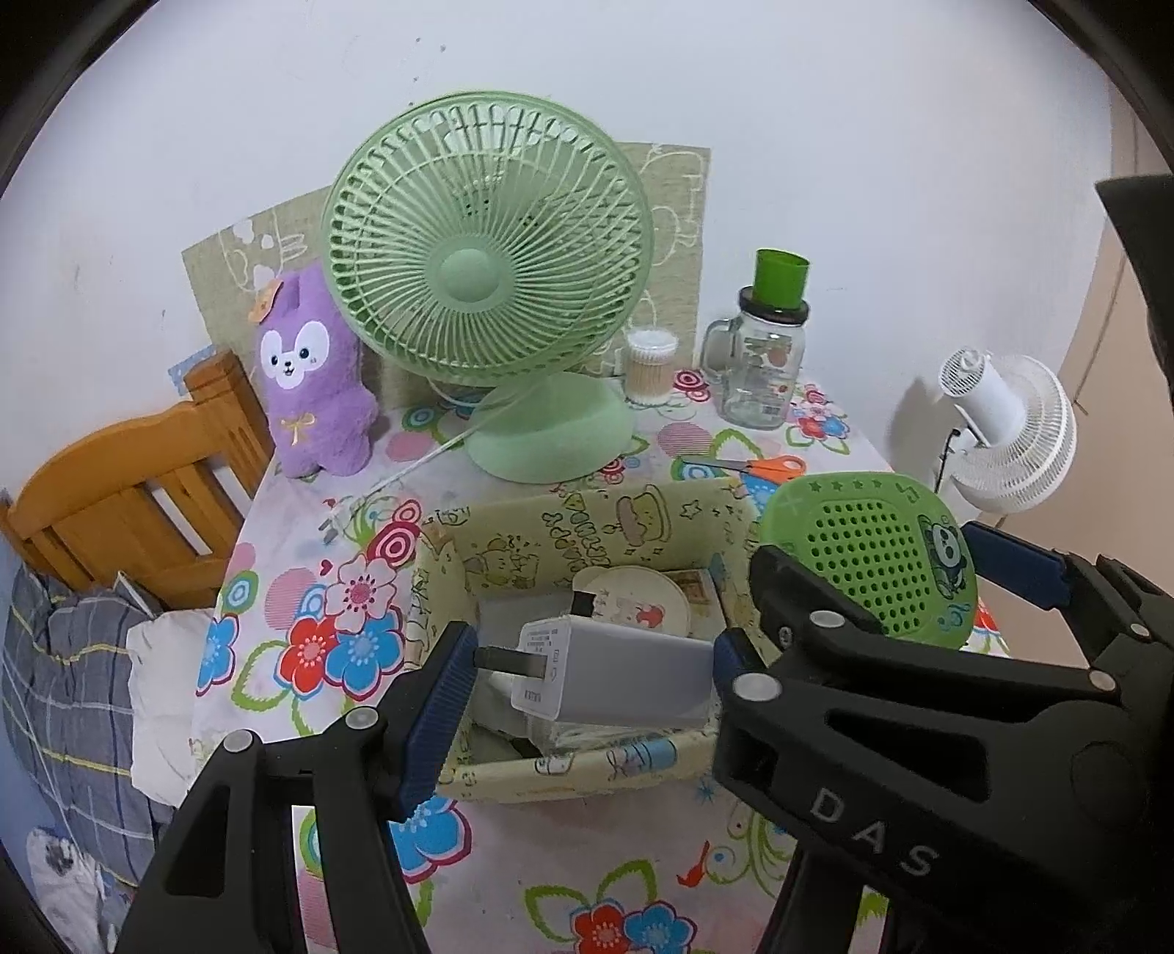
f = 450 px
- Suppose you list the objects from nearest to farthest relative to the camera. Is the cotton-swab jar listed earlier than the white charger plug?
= no
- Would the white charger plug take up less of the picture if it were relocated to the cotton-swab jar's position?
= yes
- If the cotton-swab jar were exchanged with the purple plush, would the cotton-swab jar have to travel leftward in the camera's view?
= yes
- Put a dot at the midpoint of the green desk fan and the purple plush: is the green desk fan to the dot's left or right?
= right
